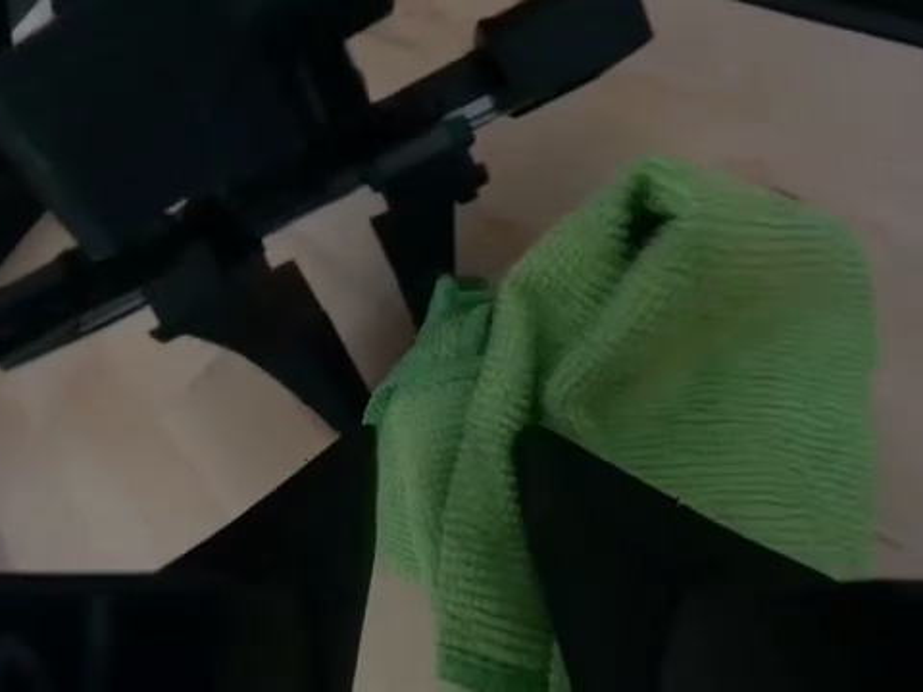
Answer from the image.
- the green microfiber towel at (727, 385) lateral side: right
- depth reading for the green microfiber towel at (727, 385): 0.14m
